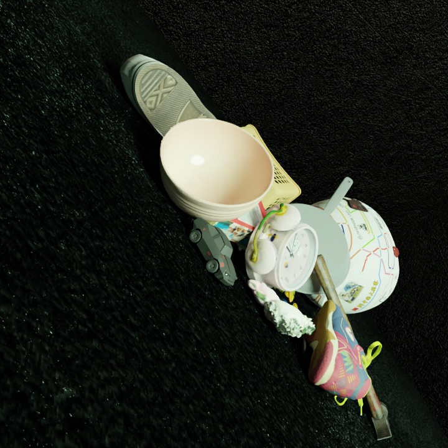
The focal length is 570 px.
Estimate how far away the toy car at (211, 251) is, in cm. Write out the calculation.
Edge pixels: (196, 218), (233, 285)
True span ≈ 9.1 cm
Apparent span = sqrt((233 - 196)^2 + (285 - 218)^2) = 77 px
Distance = focal length * true span / apparent span = 570 * 9.1 / 77 = 67.4 cm
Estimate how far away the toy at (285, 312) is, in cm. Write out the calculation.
Edge pixels: (247, 283), (312, 333)
True span ≈ 11.3 cm
Apparent span = sqrt((312 - 247)^2 + (333 - 283)^2) = 82 px
Distance = focal length * true span / apparent span = 570 * 11.3 / 82 = 78.5 cm
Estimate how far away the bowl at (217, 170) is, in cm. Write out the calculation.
Edge pixels: (160, 169), (273, 169)
True span ≈ 14.7 cm
Apparent span = 273 - 160 = 113 px
Distance = focal length * true span / apparent span = 570 * 14.7 / 113 = 74.2 cm
